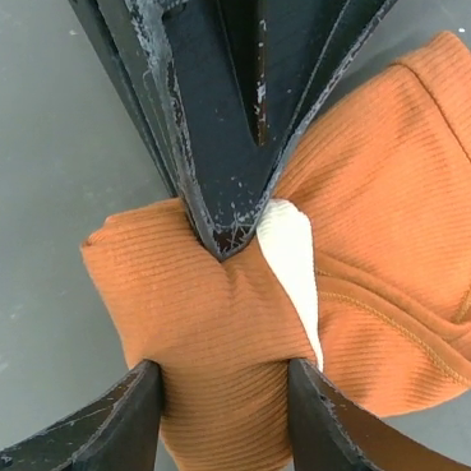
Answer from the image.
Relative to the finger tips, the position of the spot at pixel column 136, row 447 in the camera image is lower.
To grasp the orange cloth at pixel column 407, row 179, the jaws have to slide right.
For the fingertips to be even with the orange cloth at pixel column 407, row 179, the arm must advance 5.2 centimeters.
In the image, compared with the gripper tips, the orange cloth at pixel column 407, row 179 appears higher.
